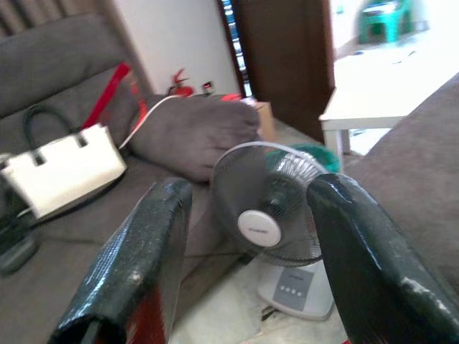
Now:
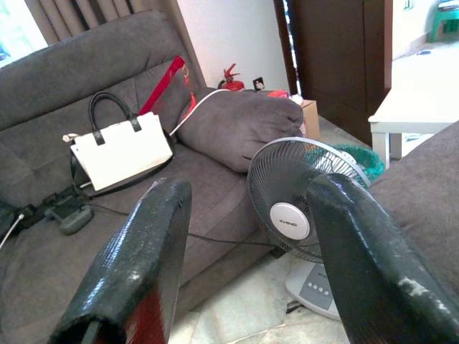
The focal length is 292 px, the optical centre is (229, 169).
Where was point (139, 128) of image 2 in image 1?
[85, 143]
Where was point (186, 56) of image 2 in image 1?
[130, 62]
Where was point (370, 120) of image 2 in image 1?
[321, 118]
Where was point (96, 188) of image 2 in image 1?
[38, 215]
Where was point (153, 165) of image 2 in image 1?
[103, 183]
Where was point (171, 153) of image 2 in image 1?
[123, 168]
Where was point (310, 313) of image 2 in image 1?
[285, 317]
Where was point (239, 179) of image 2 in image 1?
[202, 189]
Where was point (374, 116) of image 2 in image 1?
[324, 114]
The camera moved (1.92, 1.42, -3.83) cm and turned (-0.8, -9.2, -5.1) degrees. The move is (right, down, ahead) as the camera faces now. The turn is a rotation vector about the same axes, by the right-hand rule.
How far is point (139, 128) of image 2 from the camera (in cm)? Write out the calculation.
Same point in image 1: (85, 143)
Lens distortion: small
With the camera's turn undone = (85, 143) rotated by (0.8, 9.2, 5.1) degrees = (142, 131)
Disparity in x = 142 - 139 = 3 px, too small to triangulate
Depth ~ 100.8 cm
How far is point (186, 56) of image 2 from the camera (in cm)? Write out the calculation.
Same point in image 1: (130, 62)
Lens distortion: small
With the camera's turn undone = (130, 62) rotated by (0.8, 9.2, 5.1) degrees = (189, 55)
Disparity in x = 189 - 186 = 3 px, too small to triangulate
Depth ~ 127.1 cm
